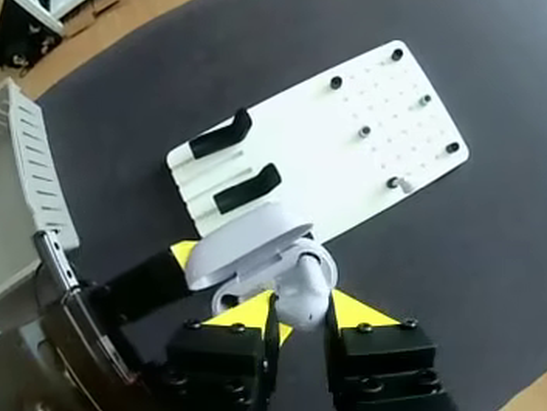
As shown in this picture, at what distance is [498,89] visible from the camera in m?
0.311

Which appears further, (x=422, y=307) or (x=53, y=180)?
(x=53, y=180)

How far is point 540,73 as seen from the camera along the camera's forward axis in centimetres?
30.4

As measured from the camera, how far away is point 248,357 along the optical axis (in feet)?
0.247

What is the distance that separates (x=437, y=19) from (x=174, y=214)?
0.390 m

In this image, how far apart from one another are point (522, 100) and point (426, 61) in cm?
14.1

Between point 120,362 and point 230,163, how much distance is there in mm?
233

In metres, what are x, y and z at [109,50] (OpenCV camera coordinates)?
(-0.225, -0.197, 0.361)

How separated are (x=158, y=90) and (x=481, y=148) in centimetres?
37.8

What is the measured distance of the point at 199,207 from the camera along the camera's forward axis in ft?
1.101

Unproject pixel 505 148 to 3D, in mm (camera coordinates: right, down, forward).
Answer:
(270, -63, 309)

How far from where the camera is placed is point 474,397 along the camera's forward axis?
0.303 metres

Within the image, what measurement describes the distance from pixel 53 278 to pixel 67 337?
2.9 cm

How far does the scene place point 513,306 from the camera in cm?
30.3

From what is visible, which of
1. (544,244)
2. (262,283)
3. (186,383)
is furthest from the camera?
(544,244)

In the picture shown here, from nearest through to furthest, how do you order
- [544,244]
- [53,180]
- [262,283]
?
[262,283] → [544,244] → [53,180]

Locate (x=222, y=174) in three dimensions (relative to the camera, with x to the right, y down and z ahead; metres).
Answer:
(-0.053, -0.031, 0.334)

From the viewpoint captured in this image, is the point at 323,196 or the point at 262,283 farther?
the point at 323,196

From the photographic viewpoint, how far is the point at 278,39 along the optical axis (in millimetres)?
339

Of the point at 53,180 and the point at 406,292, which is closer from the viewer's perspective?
the point at 406,292

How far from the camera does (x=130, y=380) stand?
0.136 m

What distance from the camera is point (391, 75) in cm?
32.0

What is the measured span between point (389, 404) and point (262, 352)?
35 millimetres
